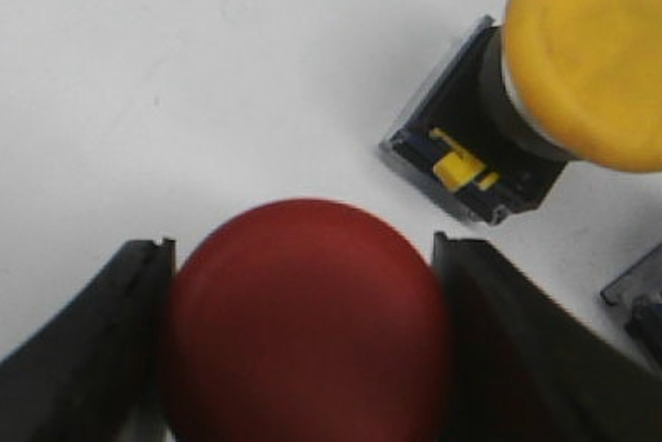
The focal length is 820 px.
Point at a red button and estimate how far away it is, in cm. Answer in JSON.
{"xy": [307, 339], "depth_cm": 10.3}
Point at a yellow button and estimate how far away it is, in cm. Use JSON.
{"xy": [626, 44], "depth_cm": 12.1}
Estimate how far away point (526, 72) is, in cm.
12.0
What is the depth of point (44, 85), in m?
0.182
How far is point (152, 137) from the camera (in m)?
0.183
